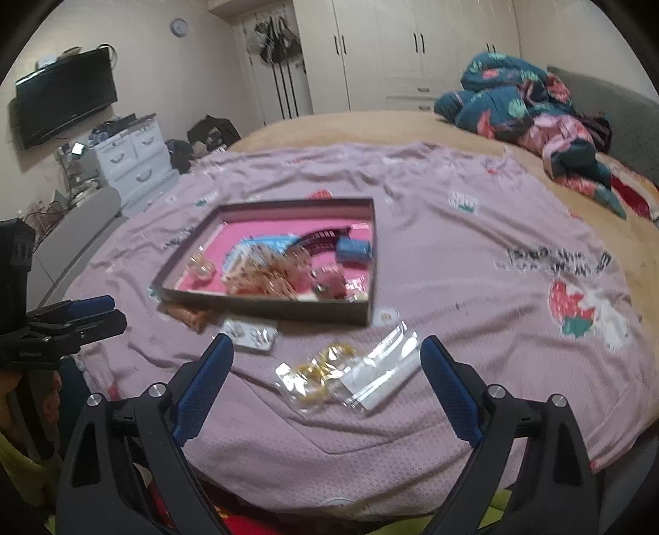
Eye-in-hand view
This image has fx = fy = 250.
[INFO] the surface at (x=374, y=83) to the surface at (x=206, y=84) dist: 178.3 cm
[INFO] the surface at (x=479, y=239) depth (from camera): 33.3 cm
[INFO] depth of the surface at (x=296, y=365): 23.6 cm
